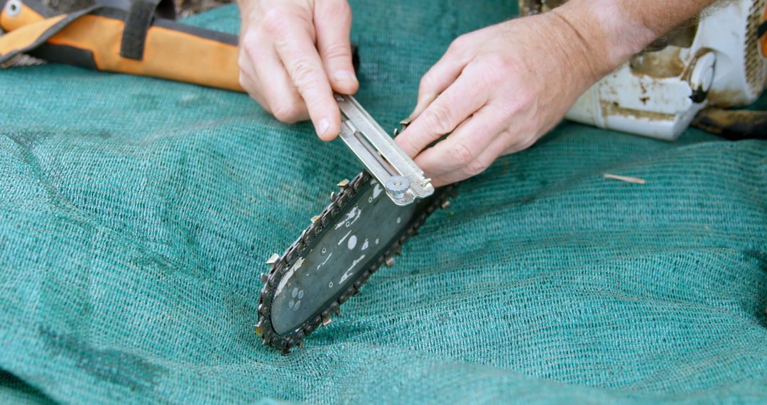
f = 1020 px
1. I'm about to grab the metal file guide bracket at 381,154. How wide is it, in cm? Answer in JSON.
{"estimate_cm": 3}
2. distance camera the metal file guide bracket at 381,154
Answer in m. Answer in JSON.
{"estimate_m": 0.78}
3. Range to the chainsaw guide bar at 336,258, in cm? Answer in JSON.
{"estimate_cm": 79}
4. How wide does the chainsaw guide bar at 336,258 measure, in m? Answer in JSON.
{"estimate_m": 0.06}
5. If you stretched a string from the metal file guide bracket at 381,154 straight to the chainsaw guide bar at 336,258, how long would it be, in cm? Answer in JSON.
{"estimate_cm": 9}
